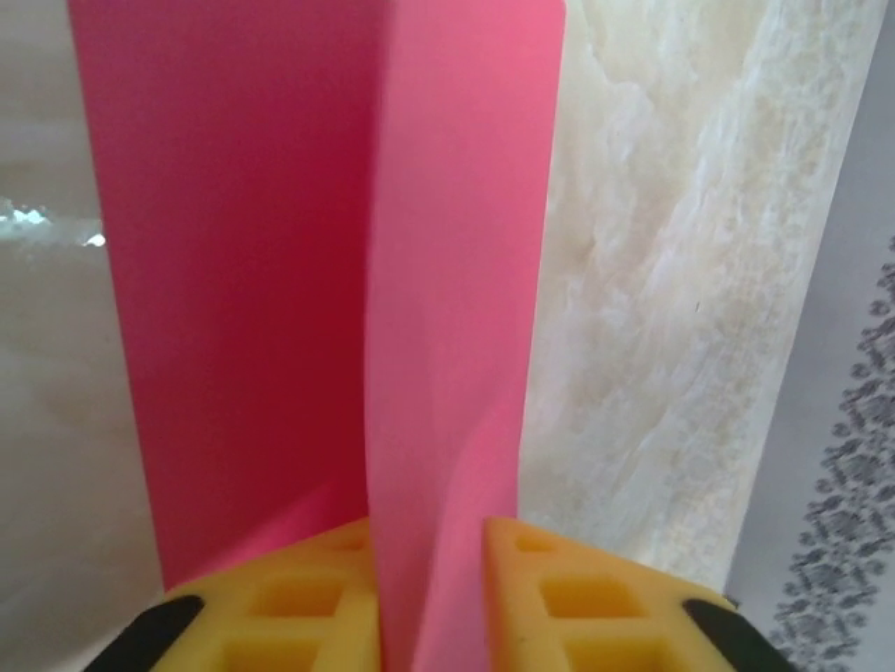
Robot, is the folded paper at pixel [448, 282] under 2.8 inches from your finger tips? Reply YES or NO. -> YES.
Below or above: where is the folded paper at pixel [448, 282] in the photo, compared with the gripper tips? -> Above.
